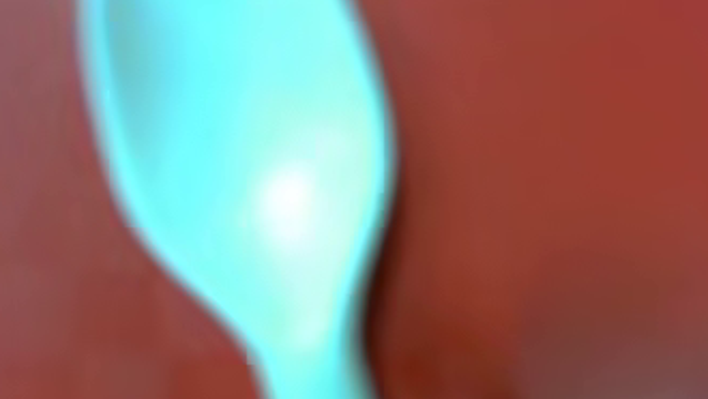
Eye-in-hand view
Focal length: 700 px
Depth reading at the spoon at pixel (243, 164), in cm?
9.5 cm

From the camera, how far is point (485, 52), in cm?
9.5 cm

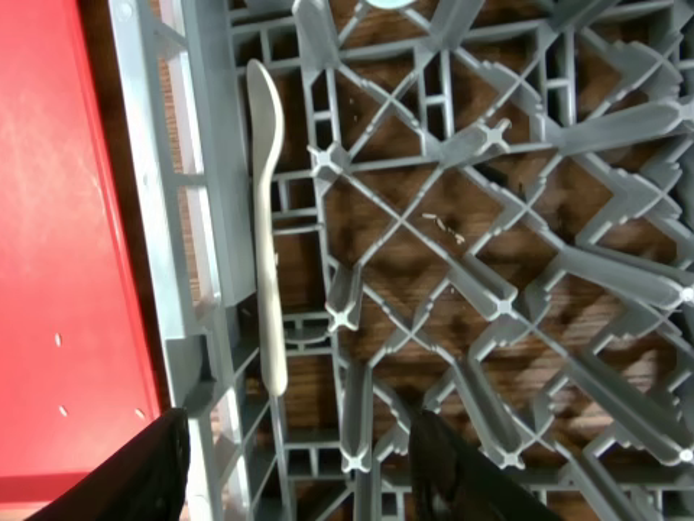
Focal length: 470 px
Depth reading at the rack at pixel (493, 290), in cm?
16.1 cm

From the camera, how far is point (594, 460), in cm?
24.0 cm

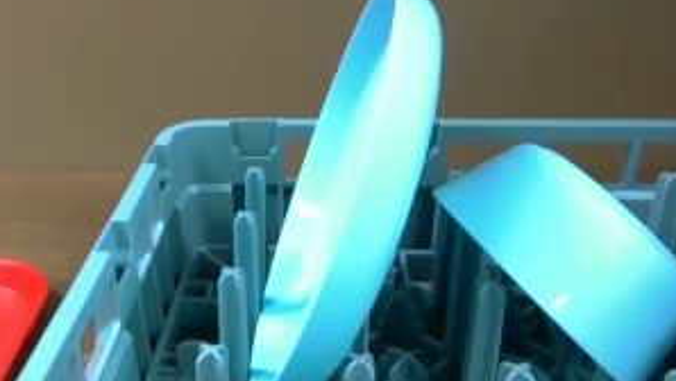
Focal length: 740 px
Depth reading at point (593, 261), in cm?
30.2 cm

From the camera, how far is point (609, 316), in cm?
30.2 cm

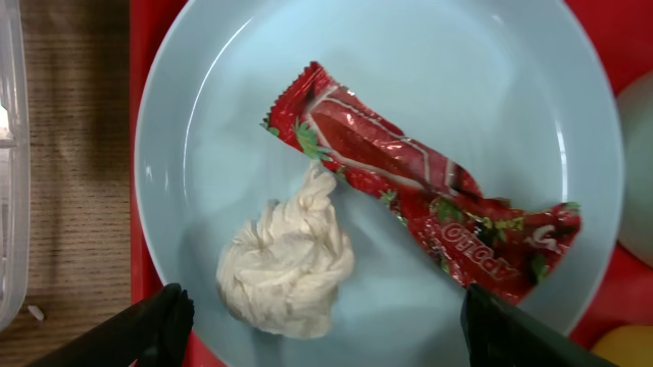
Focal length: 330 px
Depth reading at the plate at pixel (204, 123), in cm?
12.0 cm

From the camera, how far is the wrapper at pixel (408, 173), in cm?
11.5 cm

